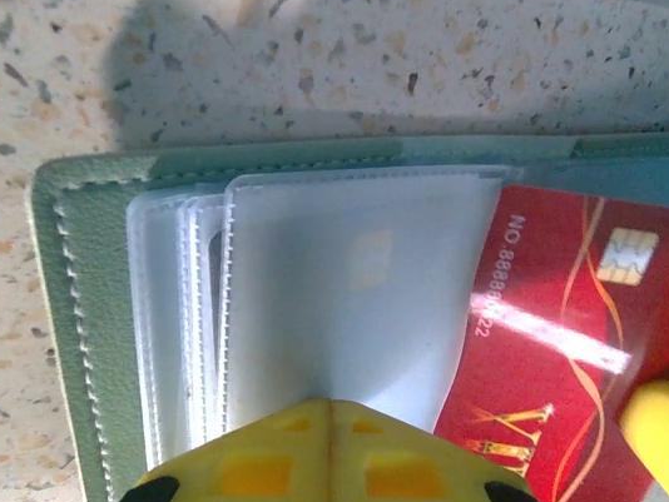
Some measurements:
<question>How far would the fingers have to move in a straight line to touch the red VIP card at 596,299?</question>
<answer>5.9 cm.</answer>
